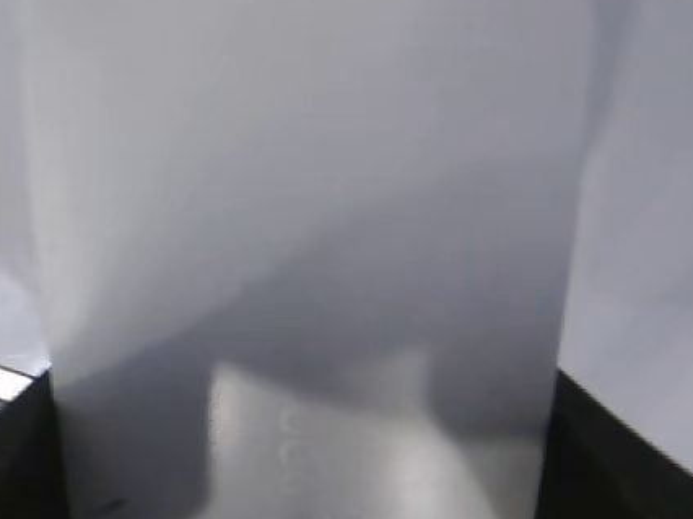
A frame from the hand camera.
(1) Camera distance of the spot at <405, 436> (mm)?
Solution: The spot at <405, 436> sits about 99 mm away.
(2) What's the length of the vector from the spot at <405, 436> to the spot at <503, 418> (mm)?
Solution: It's about 12 mm.
(3) hey which is further back, the spot at <631, 204> or the spot at <348, 316>
Solution: Looks like the spot at <631, 204>.
(4) Estimate depth: the spot at <152, 274>. Answer in mm.
Solution: I'd say 90 mm.
(5) I'd like the distance from the camera to the spot at <503, 418>. Answer in mm.
Solution: Somewhere near 100 mm.
(6) Give the depth of the spot at <329, 501> relative to the camera. Answer in mm.
Solution: The spot at <329, 501> sits about 102 mm away.
(7) The spot at <631, 204> to the spot at <348, 316>, how far (mm)?
Solution: approx 150 mm
